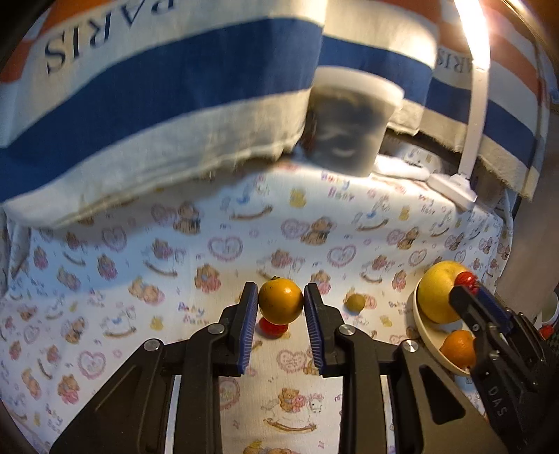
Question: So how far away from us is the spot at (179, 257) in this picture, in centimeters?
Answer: 21.7

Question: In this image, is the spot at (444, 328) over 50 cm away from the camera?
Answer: no

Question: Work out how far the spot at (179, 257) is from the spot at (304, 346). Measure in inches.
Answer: 6.4

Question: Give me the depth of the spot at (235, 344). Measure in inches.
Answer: 2.7

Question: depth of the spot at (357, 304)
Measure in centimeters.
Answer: 23.2

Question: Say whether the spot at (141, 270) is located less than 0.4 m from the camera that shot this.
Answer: yes

